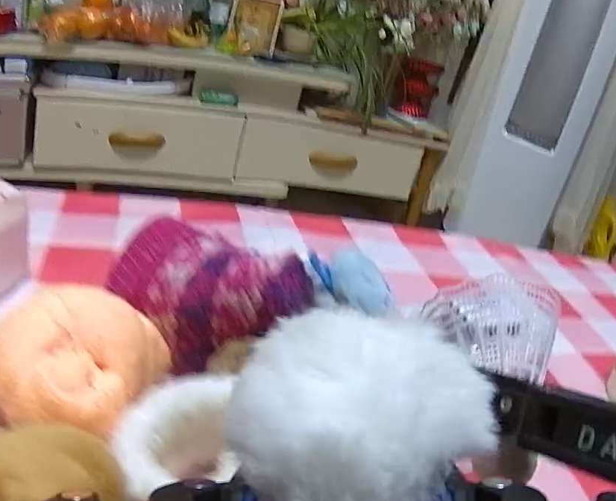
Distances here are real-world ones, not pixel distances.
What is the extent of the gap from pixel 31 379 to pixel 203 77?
1258 mm

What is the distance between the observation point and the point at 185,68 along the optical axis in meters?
1.346

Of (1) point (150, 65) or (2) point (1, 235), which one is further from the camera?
(1) point (150, 65)

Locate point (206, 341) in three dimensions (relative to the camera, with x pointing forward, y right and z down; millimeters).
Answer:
(277, -52, 46)

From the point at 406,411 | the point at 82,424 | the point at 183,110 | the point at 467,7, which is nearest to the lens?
the point at 406,411

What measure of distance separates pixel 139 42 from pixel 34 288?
1.080 metres

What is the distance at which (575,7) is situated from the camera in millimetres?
1303

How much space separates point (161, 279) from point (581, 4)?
4.849 feet

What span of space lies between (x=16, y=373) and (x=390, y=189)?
144.5 cm

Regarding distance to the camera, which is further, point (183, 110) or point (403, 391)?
point (183, 110)

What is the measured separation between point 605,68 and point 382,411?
1.595 m

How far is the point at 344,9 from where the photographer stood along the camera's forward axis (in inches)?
58.23

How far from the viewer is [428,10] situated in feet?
4.962

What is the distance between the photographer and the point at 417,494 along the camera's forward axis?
0.350 feet

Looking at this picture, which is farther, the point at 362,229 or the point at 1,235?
the point at 362,229

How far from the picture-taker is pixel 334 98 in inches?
57.81

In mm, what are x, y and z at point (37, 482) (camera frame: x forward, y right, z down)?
(135, -79, 63)

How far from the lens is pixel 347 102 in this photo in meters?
1.489

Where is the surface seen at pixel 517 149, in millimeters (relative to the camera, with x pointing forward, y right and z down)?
(1474, 582, -298)

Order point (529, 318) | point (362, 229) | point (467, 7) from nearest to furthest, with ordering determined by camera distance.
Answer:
point (529, 318) < point (362, 229) < point (467, 7)

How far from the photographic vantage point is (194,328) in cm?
27.5

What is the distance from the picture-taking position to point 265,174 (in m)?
1.449

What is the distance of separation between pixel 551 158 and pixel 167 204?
130.4 cm
